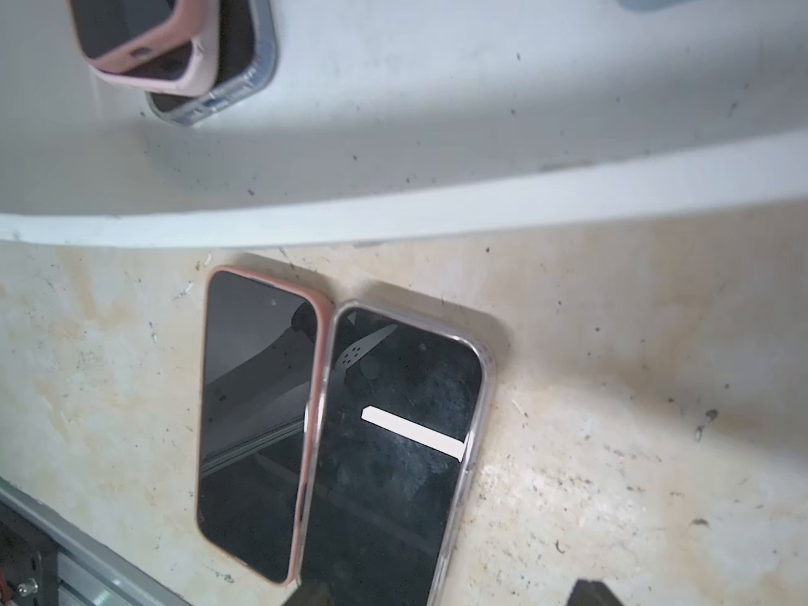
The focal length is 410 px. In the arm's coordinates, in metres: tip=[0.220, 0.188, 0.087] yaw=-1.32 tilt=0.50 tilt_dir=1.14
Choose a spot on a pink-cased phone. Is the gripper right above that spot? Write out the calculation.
Pink-cased phone: pixel (308, 295)
Spot straight below the gripper: (526, 460)
Offset right in the image ≈ -0.095 m
Offset up in the image ≈ 0.057 m
Image right, in the arm's axes = (cos(yaw), sin(yaw)) = (cos(-1.32), sin(-1.32)) = (0.248, -0.969)
Image up, in the arm's axes = (-sin(yaw), cos(yaw)) = (0.969, 0.248)
Move = offset right × image right + offset up × image up = -0.095 × (0.248, -0.969) + 0.057 × (0.969, 0.248) = (0.032, 0.106) m
Goal = tip + move = (0.220, 0.188) + (0.032, 0.106) = (0.252, 0.294) m
Distance to move = √(0.032² + 0.106²) = 0.111 m
Lined up (within 0.02 m)? 0.111 ≥ 0.02, so no
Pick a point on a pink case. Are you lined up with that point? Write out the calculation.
Pink case: pixel (197, 79)
Spot straight below the gripper: (526, 460)
Offset right in the image ≈ -0.138 m
Offset up in the image ≈ 0.140 m
Image right, in the arm's axes = (cos(yaw), sin(yaw)) = (cos(-1.32), sin(-1.32)) = (0.248, -0.969)
Image up, in the arm's axes = (-sin(yaw), cos(yaw)) = (0.969, 0.248)
Move = offset right × image right + offset up × image up = -0.138 × (0.248, -0.969) + 0.140 × (0.969, 0.248) = (0.101, 0.168) m
Goal = tip + move = (0.220, 0.188) + (0.101, 0.168) = (0.321, 0.356) m
Distance to move = √(0.101² + 0.168²) = 0.196 m
Lined up (within 0.02 m)? 0.196 ≥ 0.02, so no
